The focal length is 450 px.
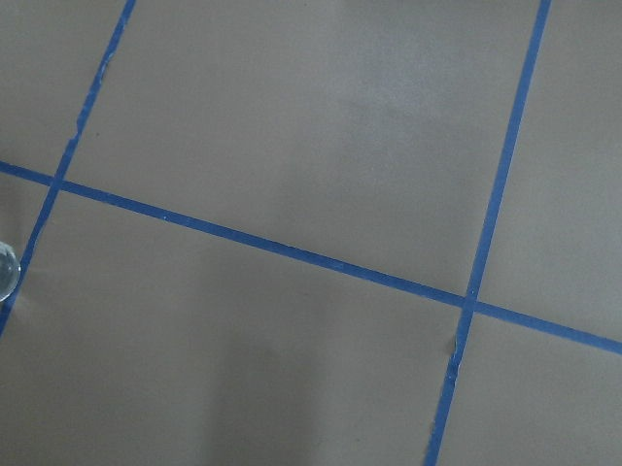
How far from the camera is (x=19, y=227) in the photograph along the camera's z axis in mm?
425

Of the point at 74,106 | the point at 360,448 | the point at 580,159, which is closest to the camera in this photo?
the point at 360,448

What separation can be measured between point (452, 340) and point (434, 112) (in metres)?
0.212

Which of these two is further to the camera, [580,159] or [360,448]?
[580,159]

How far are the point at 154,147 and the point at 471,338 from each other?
1.125 feet

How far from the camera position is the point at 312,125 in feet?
1.412

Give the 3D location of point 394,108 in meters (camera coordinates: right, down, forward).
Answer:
(0.078, -0.118, 0.430)

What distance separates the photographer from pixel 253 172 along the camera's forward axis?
16.75 inches

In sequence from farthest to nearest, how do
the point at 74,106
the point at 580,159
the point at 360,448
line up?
1. the point at 74,106
2. the point at 580,159
3. the point at 360,448

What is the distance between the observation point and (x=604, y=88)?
0.425 meters

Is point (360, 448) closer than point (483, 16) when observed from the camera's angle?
Yes

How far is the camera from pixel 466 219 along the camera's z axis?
41.0cm

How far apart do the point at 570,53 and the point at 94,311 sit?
510 mm

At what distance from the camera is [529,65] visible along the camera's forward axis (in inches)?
17.02

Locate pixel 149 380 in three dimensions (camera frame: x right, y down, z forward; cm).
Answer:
(-14.4, 13.2, 39.8)

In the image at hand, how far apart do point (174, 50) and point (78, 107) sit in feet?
0.361

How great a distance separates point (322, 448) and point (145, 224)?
0.838ft

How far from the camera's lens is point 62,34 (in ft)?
1.499

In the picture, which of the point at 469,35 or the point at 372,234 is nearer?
the point at 372,234

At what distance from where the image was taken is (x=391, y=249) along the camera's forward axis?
409 millimetres

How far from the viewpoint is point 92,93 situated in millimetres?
445

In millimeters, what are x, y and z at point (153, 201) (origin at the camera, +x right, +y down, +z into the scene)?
(-150, -28, 424)
